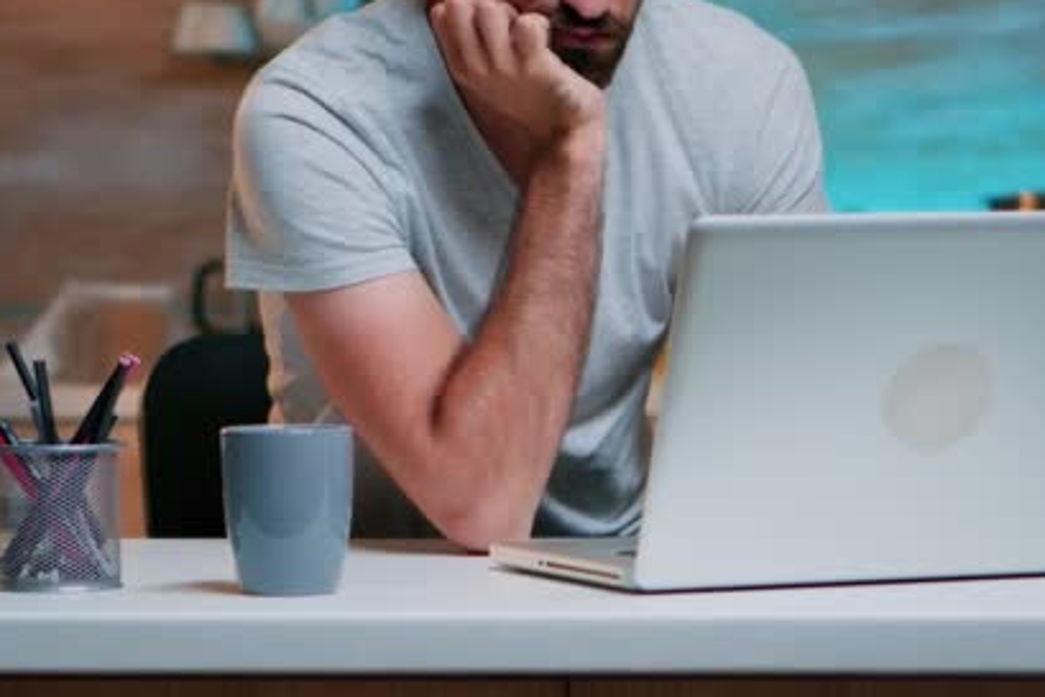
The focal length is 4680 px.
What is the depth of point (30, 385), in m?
3.223
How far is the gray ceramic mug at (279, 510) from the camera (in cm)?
305.6
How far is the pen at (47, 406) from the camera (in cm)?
320.8
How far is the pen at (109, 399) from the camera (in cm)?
318.1
